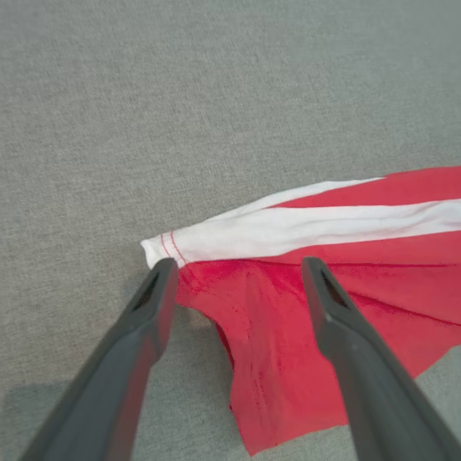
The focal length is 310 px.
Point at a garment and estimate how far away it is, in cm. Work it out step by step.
Position in the image: (413, 257)
Opposite edges: (349, 181), (418, 375)
Span in the image = √((418 - 349)² + (375 - 181)²) = 206 px
True span ≈ 14.5 cm
Distance = focal length × true span / span in the image = 310 × 14.5 / 206 = 21.8 cm
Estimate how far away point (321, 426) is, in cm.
18.7
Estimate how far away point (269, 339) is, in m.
0.183
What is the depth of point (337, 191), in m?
0.206
